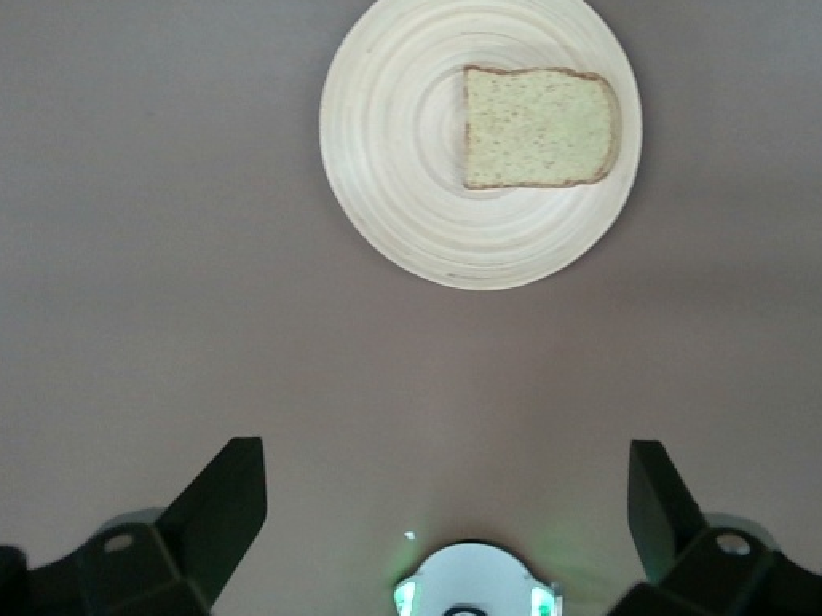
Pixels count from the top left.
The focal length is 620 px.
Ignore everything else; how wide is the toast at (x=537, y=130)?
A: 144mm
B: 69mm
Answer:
A: 144mm
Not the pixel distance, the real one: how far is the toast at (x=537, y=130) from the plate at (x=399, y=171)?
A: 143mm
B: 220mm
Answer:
A: 143mm
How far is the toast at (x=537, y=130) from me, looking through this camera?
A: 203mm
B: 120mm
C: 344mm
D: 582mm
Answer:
D: 582mm
